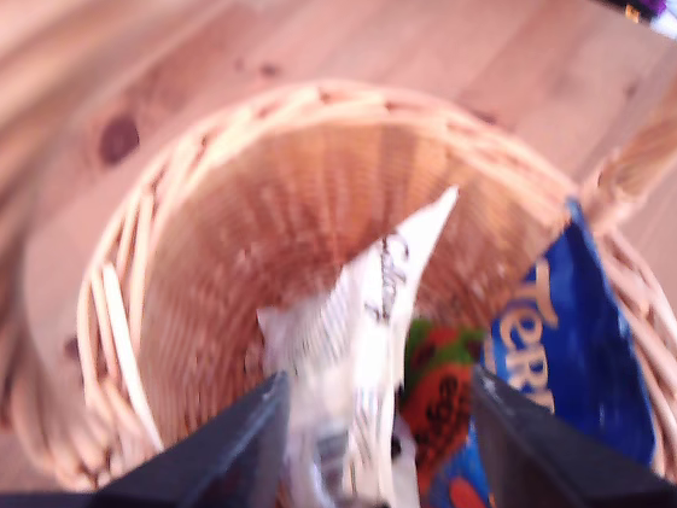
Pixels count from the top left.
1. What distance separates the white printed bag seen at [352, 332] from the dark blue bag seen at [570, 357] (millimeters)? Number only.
70
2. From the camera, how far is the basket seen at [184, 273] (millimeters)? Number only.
227
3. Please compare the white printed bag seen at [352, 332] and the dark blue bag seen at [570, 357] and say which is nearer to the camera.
dark blue bag
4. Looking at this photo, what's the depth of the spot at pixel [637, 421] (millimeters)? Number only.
136
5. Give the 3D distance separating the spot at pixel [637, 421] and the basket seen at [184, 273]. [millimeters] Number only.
170
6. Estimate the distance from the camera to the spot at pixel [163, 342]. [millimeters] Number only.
209
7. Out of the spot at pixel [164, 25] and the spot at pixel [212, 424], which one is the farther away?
spot at pixel [164, 25]
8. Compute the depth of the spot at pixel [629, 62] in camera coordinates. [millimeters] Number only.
379
